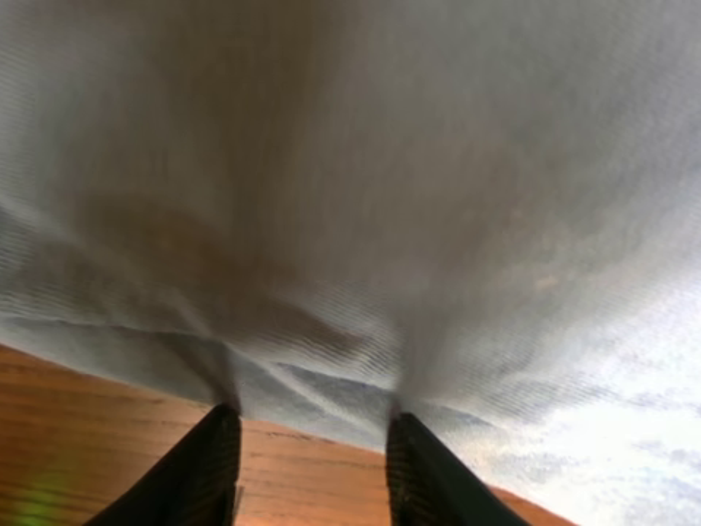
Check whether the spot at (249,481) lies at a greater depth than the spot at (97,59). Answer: yes
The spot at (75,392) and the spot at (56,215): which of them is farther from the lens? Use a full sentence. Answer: Ranking the spot at (75,392) and the spot at (56,215) by depth, the farther comes out as the spot at (75,392).
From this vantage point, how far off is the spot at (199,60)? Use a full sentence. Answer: In camera coordinates, the spot at (199,60) has a depth of 2.6 inches.
